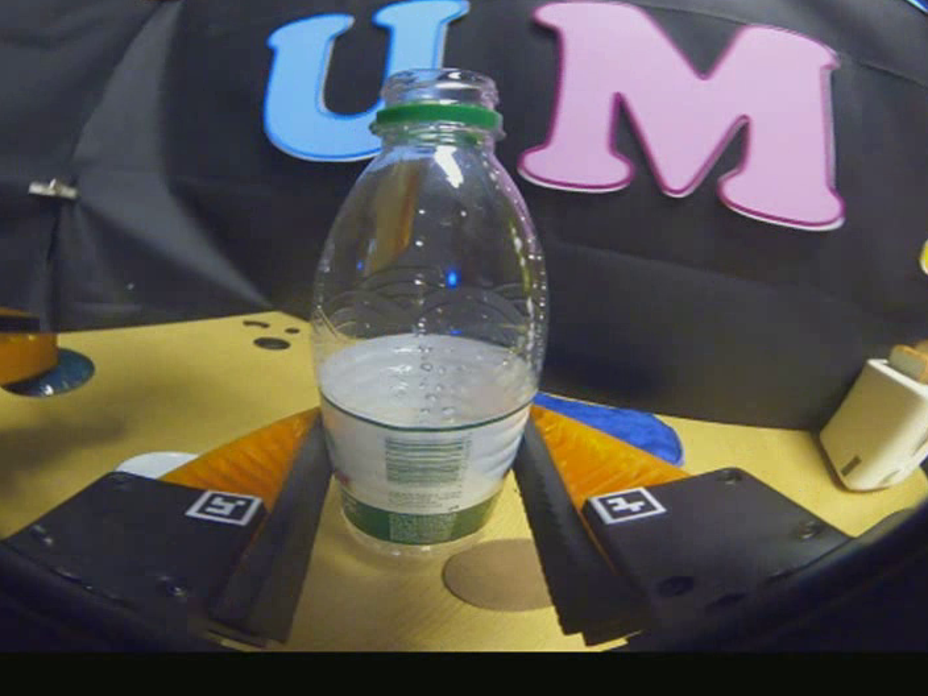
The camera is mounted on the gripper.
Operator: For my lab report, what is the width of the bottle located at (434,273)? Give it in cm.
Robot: 5.9 cm
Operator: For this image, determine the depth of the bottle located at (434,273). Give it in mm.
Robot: 95 mm
